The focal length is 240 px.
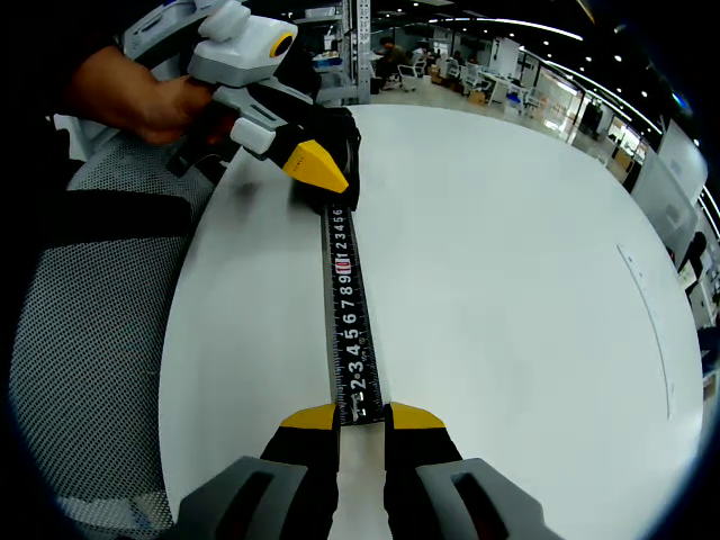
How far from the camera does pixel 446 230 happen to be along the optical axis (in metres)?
0.20

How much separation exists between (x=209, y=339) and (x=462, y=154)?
35.4cm

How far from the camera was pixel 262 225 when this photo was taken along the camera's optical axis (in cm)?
20.2

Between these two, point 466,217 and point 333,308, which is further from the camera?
point 466,217

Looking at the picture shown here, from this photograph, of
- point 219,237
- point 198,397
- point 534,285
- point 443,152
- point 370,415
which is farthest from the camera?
point 443,152

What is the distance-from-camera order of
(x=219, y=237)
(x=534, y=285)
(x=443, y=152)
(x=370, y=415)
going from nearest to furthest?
(x=370, y=415)
(x=534, y=285)
(x=219, y=237)
(x=443, y=152)

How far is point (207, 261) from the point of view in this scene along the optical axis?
18.4cm

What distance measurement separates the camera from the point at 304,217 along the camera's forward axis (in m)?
0.20

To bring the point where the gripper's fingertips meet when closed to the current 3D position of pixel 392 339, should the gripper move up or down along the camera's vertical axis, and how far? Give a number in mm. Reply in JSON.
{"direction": "up", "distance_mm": 28}

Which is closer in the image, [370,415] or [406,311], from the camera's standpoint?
[370,415]

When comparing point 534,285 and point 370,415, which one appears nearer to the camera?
point 370,415

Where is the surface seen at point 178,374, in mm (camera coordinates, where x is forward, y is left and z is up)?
(131, 140, -67)

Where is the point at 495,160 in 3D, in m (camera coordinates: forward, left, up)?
(0.270, -0.190, 0.180)

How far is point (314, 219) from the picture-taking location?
0.20 meters

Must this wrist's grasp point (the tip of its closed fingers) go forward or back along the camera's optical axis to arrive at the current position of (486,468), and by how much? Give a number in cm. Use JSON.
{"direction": "back", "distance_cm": 7.9}

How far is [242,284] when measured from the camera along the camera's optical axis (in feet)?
0.56

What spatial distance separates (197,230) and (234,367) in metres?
0.16

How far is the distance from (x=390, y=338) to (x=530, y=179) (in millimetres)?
301

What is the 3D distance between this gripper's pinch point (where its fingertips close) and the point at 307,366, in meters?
0.04

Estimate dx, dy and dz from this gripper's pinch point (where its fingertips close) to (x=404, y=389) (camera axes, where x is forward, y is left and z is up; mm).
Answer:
(6, -21, -1)

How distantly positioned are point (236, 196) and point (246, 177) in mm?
39

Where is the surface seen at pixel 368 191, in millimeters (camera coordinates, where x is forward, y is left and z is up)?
(222, -5, 92)

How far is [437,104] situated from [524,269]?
11.975 feet

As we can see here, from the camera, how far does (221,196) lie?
234 millimetres

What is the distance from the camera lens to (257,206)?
8.55 inches

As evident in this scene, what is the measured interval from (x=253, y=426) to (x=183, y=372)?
7.1 cm

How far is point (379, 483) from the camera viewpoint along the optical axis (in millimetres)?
101
